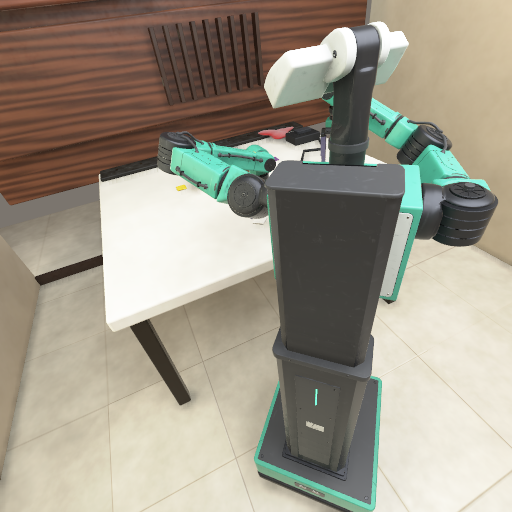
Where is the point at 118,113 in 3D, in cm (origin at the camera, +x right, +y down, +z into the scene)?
(-79.7, -82.5, 168.8)

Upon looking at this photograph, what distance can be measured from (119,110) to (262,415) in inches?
71.10

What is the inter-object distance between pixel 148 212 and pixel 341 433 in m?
1.154

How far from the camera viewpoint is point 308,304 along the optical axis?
1.603ft

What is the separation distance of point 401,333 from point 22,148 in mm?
2302

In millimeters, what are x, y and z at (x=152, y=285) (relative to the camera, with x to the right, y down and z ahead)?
(-346, 99, 973)

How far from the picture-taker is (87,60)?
4.943 feet

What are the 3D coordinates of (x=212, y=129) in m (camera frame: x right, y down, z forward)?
(-0.302, -0.878, 2.024)

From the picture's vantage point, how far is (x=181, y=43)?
1.592 metres

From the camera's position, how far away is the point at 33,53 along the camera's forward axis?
1.412 m

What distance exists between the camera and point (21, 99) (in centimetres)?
148.5

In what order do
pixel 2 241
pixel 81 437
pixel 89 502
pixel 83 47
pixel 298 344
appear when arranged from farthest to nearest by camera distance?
1. pixel 2 241
2. pixel 83 47
3. pixel 81 437
4. pixel 89 502
5. pixel 298 344

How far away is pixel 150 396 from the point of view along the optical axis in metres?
1.468

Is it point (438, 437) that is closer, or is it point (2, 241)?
point (438, 437)

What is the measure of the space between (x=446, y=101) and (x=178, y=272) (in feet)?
6.632

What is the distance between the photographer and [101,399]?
148.5cm

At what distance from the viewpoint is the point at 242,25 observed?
5.492ft

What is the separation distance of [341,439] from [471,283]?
1543 millimetres

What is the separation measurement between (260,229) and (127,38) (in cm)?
129.5

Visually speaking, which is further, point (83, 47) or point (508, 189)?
point (508, 189)

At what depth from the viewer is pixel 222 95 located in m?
1.865

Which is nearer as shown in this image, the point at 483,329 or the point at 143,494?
the point at 143,494

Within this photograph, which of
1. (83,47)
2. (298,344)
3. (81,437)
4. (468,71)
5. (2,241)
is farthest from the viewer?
(2,241)
